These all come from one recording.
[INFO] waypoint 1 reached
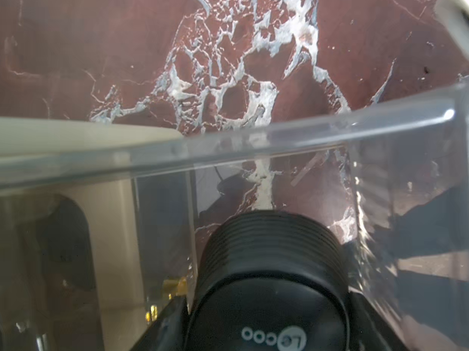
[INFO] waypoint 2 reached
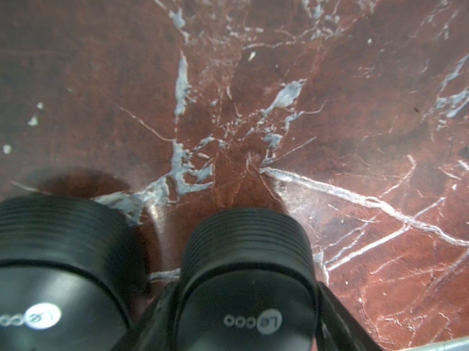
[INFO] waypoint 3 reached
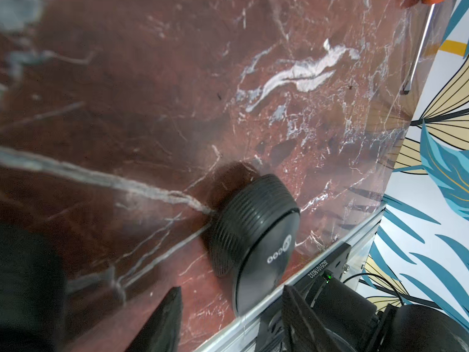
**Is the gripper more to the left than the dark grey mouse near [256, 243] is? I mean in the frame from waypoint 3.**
yep

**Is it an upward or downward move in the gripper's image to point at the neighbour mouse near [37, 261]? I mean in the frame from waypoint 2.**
The answer is up.

